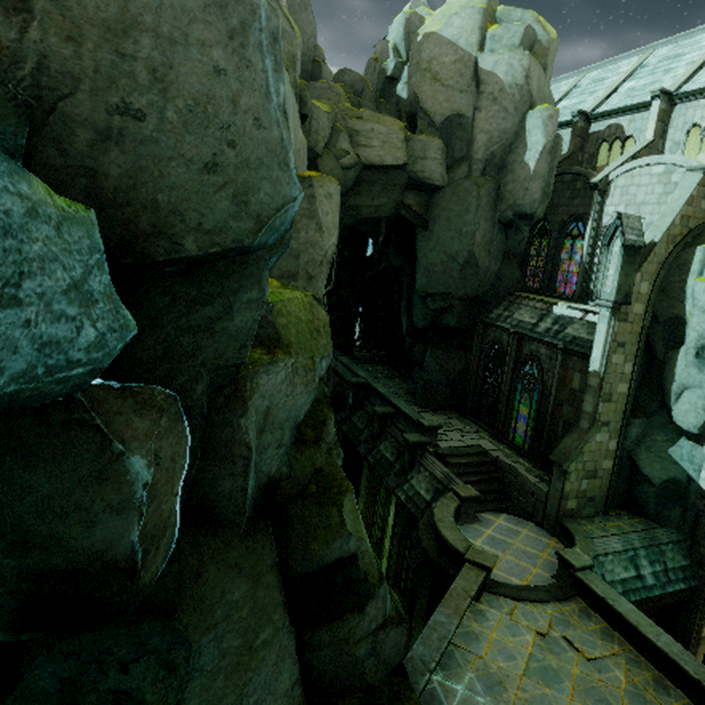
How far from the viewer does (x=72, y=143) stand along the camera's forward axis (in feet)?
16.3

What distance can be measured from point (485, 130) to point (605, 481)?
17811mm

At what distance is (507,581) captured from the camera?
17448mm

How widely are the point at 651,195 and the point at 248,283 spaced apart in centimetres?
2217

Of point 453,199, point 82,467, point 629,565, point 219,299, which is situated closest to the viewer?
point 82,467

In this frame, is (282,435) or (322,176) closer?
(282,435)

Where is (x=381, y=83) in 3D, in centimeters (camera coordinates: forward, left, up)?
(3531, -209, 1920)

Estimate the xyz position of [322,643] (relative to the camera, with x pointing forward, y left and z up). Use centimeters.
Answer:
(1106, 57, -595)

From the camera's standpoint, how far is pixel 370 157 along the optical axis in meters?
24.1

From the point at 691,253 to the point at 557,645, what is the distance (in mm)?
15311

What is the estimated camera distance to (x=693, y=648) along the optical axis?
20.0 meters

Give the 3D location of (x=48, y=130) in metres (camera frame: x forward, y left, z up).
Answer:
(4.82, 2.71, 2.02)

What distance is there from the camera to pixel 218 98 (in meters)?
5.53

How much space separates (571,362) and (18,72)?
70.1ft

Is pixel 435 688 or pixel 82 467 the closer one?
pixel 82 467

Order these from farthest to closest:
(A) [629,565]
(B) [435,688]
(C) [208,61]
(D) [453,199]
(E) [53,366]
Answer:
(D) [453,199] > (A) [629,565] > (B) [435,688] > (C) [208,61] > (E) [53,366]

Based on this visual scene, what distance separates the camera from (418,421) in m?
25.4

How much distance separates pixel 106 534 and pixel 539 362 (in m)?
20.8

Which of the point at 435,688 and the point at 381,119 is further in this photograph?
the point at 381,119

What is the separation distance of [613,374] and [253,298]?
16.8m

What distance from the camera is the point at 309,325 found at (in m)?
11.3

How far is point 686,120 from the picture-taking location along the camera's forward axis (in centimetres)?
2392

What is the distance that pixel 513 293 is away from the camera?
28317 mm
